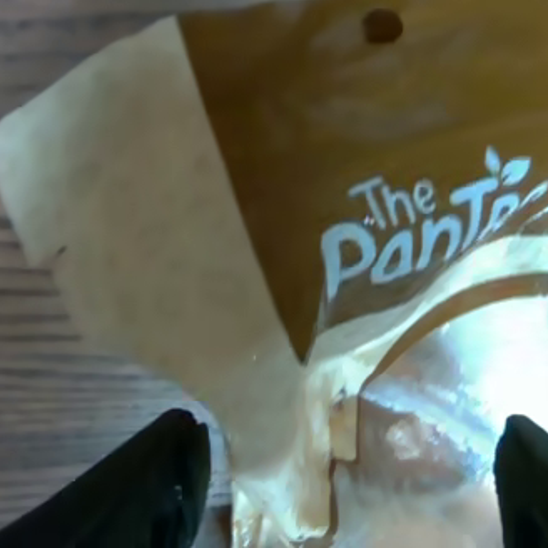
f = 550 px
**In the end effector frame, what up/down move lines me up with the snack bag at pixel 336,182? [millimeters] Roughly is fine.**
42 mm up

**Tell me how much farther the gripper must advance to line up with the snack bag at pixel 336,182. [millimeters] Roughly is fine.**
16 mm

